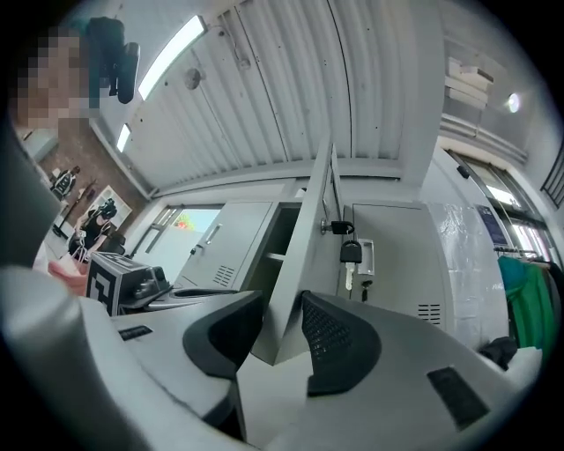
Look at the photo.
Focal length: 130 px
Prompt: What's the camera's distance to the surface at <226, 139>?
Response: 1441 mm

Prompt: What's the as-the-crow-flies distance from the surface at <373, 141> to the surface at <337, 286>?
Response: 1396 mm

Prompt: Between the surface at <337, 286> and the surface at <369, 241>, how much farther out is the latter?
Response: 44 mm

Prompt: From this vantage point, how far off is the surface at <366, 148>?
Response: 1083 mm

